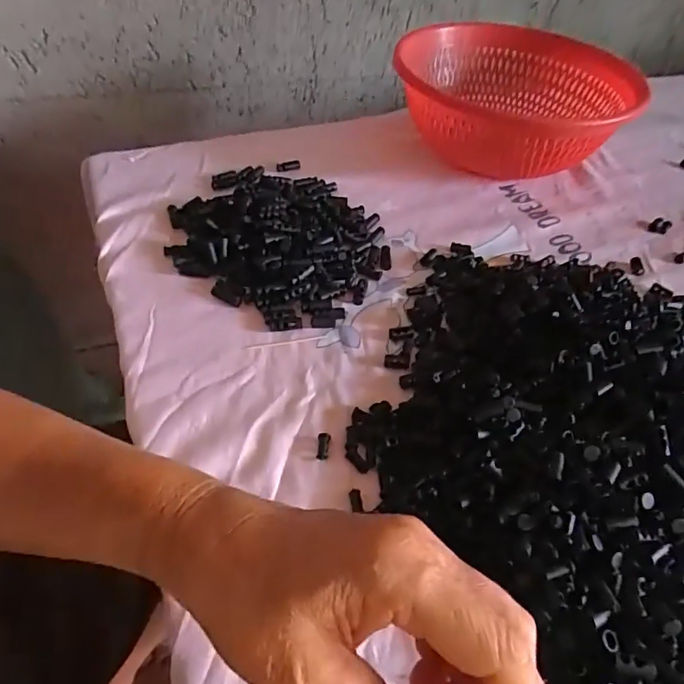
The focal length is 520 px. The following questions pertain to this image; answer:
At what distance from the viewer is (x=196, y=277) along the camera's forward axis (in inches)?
16.95

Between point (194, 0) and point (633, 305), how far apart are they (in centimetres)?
66.7

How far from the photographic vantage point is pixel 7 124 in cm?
72.6

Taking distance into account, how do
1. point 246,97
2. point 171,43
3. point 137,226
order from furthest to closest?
point 246,97, point 171,43, point 137,226

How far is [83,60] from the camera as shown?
2.316 feet

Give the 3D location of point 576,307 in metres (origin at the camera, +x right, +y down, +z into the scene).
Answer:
(0.176, -0.026, 0.390)

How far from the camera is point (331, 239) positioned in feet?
1.484

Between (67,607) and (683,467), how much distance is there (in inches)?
16.59

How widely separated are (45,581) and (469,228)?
45.1cm

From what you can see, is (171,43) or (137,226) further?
(171,43)

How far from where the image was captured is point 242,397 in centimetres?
35.4

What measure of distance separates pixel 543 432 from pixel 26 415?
279mm

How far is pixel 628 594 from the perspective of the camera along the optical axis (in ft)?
0.834

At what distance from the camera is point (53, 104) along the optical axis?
732mm

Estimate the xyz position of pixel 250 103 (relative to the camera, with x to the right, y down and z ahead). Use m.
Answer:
(-0.145, -0.377, 0.824)

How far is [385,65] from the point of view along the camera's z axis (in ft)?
2.871

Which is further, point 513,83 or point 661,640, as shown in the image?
point 513,83

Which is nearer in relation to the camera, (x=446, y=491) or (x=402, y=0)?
(x=446, y=491)

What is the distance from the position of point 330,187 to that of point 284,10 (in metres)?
0.402

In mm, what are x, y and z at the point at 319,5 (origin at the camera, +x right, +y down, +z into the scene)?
(-33, -479, 744)

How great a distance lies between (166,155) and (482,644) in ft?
1.771

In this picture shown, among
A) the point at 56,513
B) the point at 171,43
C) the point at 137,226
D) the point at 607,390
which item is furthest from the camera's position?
the point at 171,43

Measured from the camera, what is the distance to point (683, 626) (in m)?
0.246
